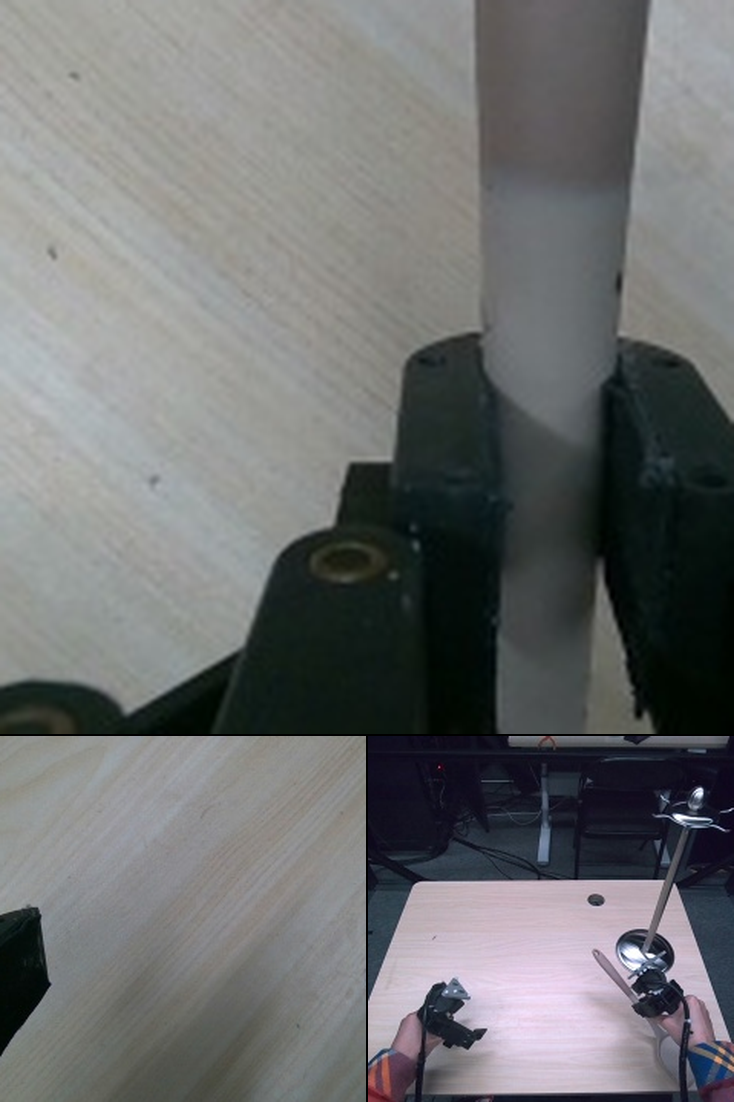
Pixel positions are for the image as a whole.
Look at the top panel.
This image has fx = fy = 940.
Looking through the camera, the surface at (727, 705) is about 3.0 in away.
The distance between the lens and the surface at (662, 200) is 6.1 in.
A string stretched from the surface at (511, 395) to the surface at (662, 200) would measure 3.2 in.
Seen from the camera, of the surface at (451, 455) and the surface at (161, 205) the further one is the surface at (161, 205).
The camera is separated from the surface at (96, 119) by 6.4 in.
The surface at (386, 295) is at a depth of 6.1 in.
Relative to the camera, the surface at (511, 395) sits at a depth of 3.5 in.
